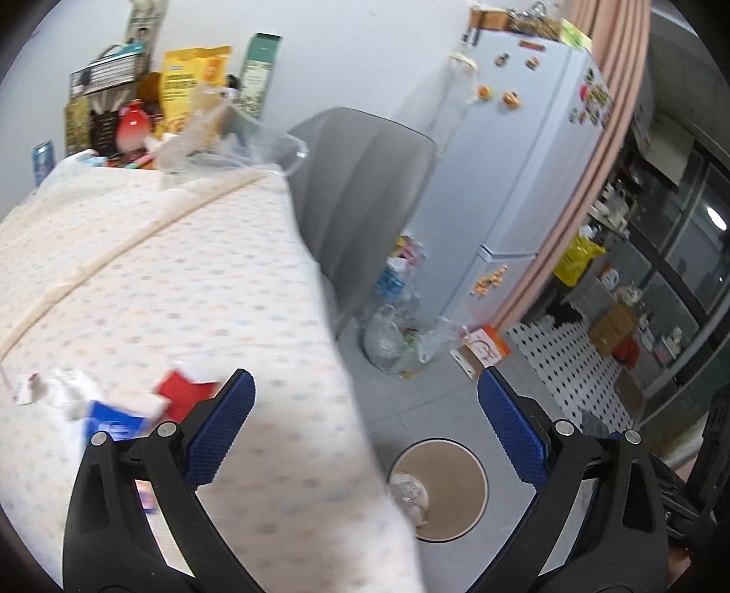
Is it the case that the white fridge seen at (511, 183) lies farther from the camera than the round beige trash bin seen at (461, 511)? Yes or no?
Yes.
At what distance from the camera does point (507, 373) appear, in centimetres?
About 134.7 centimetres from the camera.
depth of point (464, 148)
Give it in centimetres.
Point (464, 148) sits about 93.8 centimetres away.
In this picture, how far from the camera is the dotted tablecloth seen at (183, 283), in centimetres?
26.1 centimetres.
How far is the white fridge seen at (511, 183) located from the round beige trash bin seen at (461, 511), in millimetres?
About 986 millimetres, straight-line.
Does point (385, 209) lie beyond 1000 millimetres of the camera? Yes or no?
No.
